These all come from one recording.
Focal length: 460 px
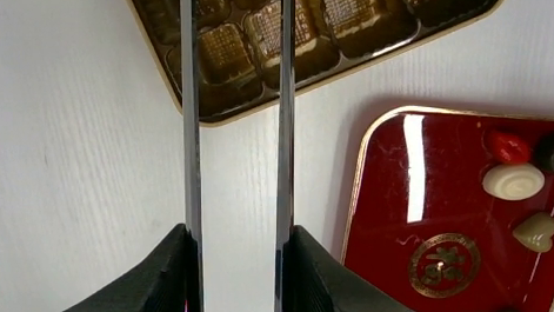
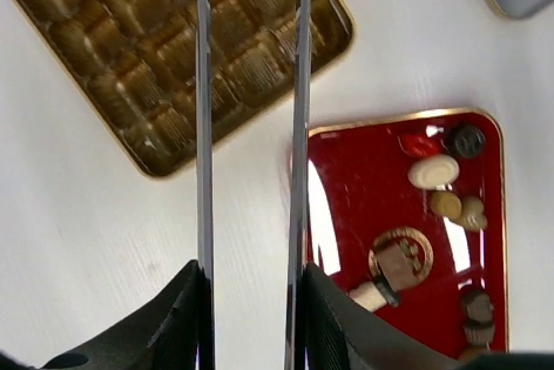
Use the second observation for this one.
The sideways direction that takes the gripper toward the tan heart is right.
